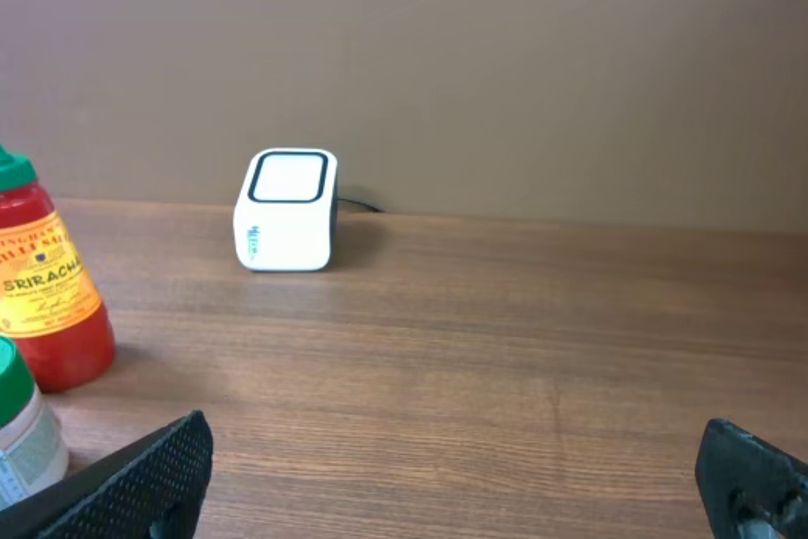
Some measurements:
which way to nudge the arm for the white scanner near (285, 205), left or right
Left
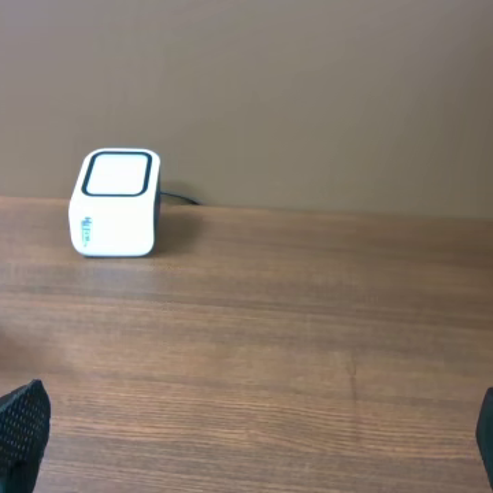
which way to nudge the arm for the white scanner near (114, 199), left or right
Left
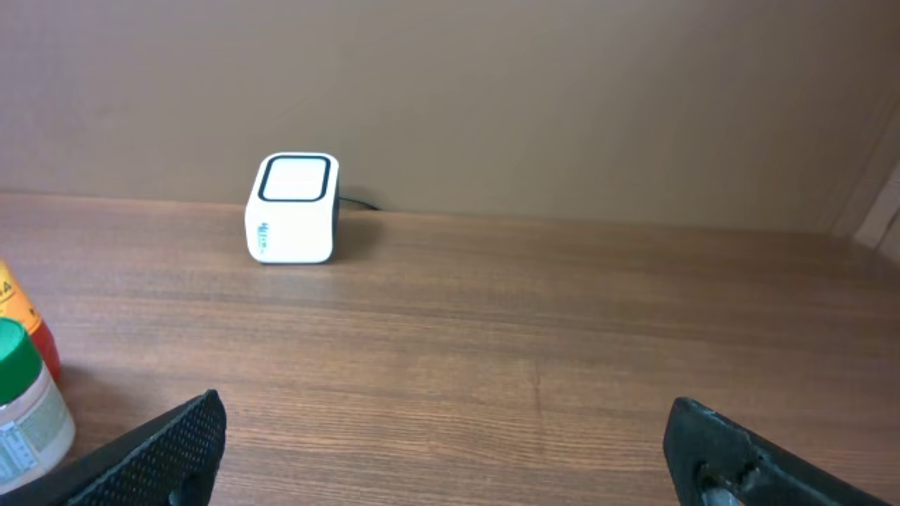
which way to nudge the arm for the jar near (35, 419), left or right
Left
